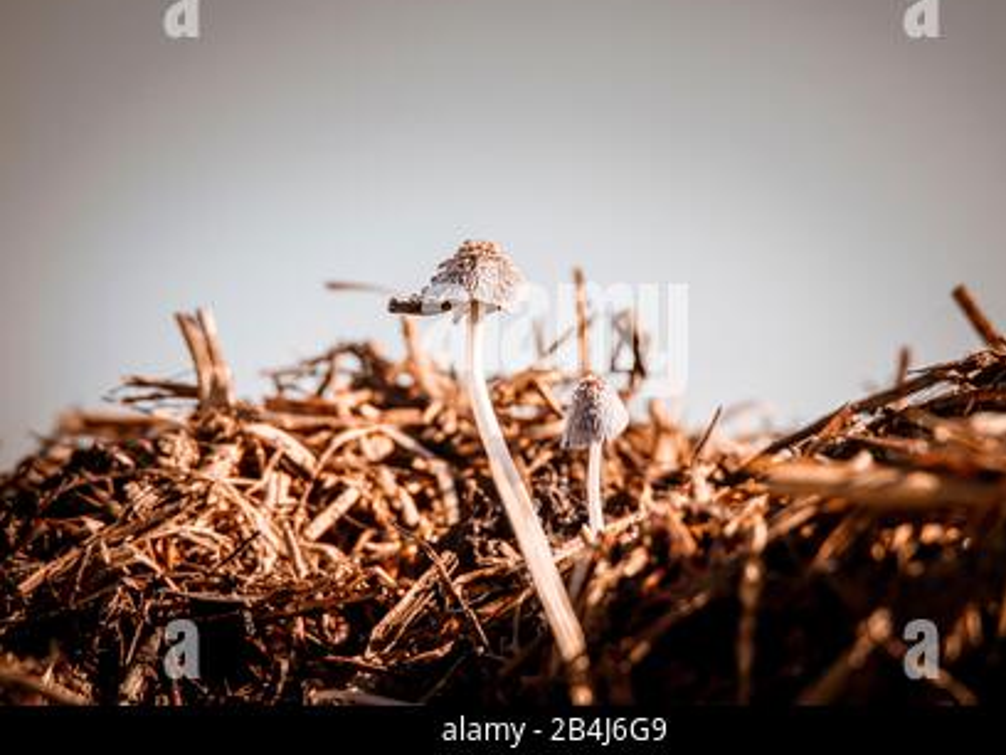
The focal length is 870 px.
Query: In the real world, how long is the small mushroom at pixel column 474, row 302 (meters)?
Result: 0.076 m.
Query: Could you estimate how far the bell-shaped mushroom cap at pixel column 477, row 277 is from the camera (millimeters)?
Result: 143 mm.
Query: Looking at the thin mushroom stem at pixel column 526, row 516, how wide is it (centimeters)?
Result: 0.3 cm.
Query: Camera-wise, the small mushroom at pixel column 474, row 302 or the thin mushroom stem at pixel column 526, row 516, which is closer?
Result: The thin mushroom stem.
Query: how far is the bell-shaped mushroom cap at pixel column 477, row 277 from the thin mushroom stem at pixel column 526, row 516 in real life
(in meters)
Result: 0.041 m.
